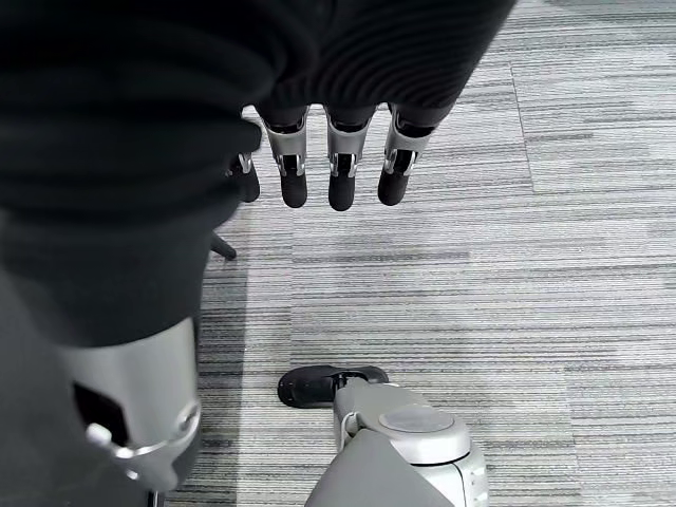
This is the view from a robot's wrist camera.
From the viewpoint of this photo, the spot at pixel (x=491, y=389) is 53.3 cm away.
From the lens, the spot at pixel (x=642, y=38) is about 64.8 cm away.
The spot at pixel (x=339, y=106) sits 9.0 cm from the camera.
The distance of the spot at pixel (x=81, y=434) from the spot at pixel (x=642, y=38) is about 108.7 cm.
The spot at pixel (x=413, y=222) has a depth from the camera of 61.2 cm.
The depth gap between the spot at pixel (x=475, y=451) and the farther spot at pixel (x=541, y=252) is 32.2 cm.
